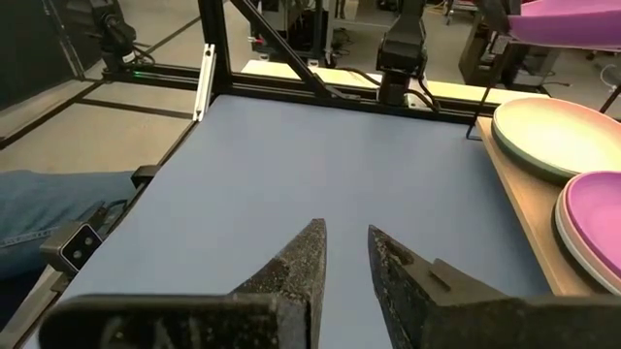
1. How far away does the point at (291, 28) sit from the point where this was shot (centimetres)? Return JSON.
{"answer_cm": 273.9}
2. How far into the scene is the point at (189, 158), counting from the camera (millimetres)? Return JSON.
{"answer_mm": 509}
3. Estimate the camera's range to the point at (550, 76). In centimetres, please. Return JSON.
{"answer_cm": 272.7}
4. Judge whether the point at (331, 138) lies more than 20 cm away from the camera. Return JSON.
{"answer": true}
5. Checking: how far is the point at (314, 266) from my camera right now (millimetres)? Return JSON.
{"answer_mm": 72}
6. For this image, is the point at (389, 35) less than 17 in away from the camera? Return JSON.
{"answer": false}
